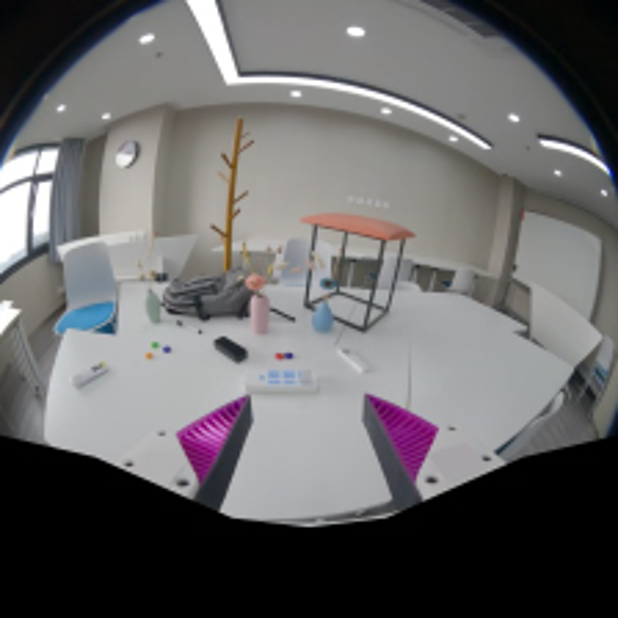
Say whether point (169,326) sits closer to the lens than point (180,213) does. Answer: Yes
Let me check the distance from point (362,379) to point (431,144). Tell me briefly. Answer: Straight line: 3.74 m.
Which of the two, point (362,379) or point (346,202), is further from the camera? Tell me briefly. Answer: Farther: point (346,202)
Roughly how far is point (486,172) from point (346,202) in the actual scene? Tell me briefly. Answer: ~2.94 m
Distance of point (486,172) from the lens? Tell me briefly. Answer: Maybe 2.89 m.
